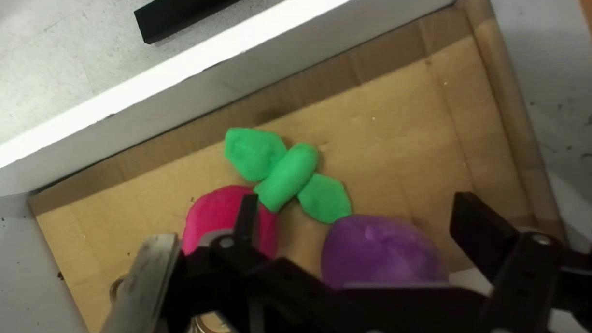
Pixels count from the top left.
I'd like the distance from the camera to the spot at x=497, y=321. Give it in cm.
7.4
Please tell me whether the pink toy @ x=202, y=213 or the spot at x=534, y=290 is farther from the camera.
pink toy @ x=202, y=213
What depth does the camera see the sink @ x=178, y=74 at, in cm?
15.9
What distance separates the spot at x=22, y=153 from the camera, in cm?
18.1
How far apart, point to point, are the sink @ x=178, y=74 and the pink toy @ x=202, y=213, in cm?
8.6
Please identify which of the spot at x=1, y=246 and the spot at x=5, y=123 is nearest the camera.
spot at x=1, y=246
